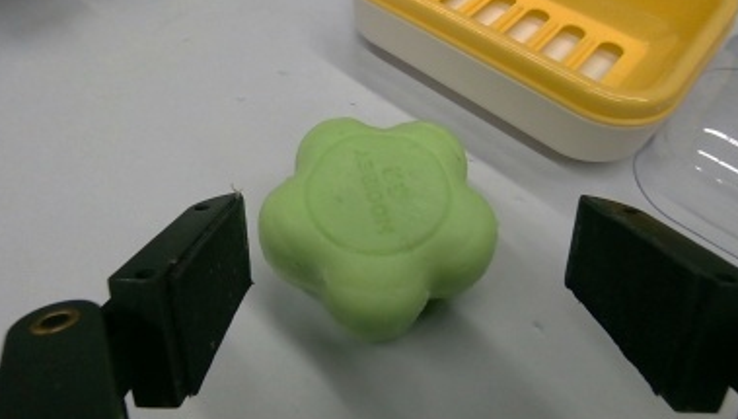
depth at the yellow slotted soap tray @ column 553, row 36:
181 millimetres
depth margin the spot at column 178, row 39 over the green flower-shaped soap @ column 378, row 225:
91 millimetres
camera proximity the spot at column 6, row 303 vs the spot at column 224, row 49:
the spot at column 6, row 303
